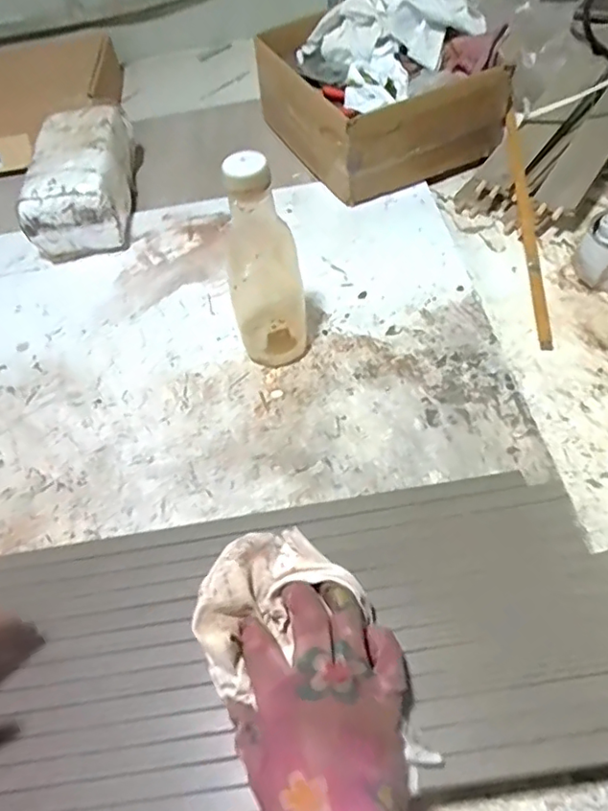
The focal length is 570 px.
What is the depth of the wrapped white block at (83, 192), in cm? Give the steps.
Endpoints: (76, 109), (76, 258)
True span ≈ 20.8 cm
Span in pixels = 258 - 109 = 149 px
Depth = focal length * true span / span in pixels = 570 * 20.8 / 149 = 79.6 cm
